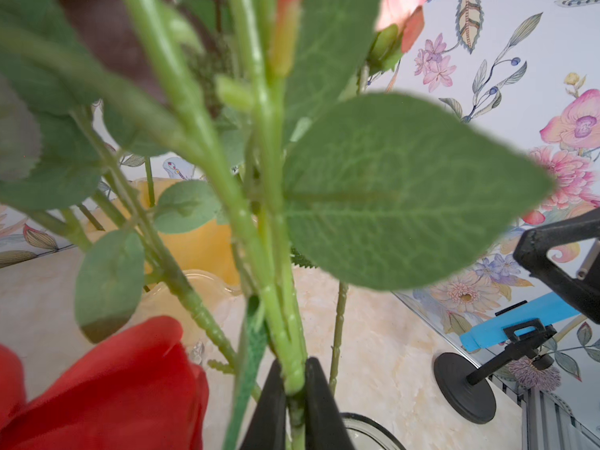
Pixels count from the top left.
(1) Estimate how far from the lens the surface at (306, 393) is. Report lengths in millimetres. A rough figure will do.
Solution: About 78 millimetres.
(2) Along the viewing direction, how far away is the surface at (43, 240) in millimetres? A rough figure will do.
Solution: About 393 millimetres.
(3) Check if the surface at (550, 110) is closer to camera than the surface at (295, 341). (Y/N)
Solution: N.
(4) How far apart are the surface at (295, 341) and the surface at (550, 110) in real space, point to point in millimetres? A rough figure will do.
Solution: About 612 millimetres.
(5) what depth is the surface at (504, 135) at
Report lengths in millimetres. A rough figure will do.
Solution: About 506 millimetres.
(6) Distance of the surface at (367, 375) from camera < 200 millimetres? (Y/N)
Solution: N.
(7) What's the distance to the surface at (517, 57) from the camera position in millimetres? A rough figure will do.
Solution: About 467 millimetres.
